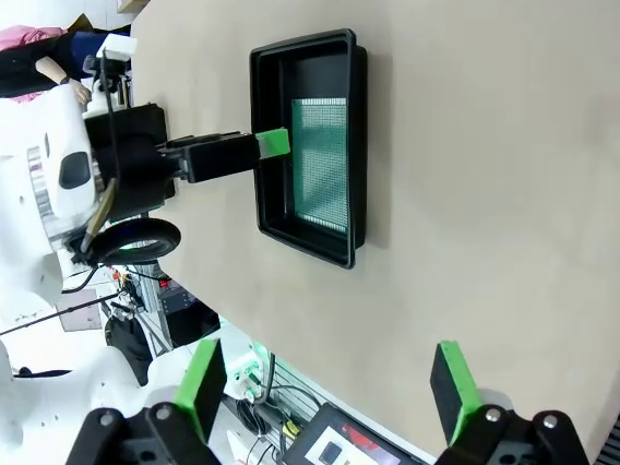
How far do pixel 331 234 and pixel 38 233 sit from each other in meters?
0.253

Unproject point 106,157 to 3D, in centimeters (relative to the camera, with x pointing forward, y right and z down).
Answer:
(26.6, -15.5, -5.7)

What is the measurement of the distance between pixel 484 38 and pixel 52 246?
0.333 meters

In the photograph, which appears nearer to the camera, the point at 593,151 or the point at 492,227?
the point at 593,151

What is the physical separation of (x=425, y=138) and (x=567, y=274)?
135mm

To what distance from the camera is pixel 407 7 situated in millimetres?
243

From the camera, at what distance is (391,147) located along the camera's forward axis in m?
0.291

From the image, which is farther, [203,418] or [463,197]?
[463,197]

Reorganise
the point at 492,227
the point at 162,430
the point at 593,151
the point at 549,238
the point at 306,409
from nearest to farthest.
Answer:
the point at 162,430, the point at 593,151, the point at 549,238, the point at 492,227, the point at 306,409

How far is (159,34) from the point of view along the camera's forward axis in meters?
0.607

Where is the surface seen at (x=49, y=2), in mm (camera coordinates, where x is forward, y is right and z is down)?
(2295, -2155, -1898)

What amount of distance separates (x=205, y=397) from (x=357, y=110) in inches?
9.24

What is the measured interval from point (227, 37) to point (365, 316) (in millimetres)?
363

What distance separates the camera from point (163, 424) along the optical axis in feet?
0.282

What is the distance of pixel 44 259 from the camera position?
10.12 inches

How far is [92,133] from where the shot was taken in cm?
26.2

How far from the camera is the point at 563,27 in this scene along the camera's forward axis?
165 mm

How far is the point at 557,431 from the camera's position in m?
0.077

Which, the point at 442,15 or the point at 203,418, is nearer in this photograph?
the point at 203,418

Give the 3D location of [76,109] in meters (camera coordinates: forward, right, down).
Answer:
(0.226, -0.160, -0.085)

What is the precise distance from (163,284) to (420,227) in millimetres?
1934

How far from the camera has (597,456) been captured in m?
0.173

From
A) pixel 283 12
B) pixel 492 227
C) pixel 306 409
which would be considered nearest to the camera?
pixel 492 227
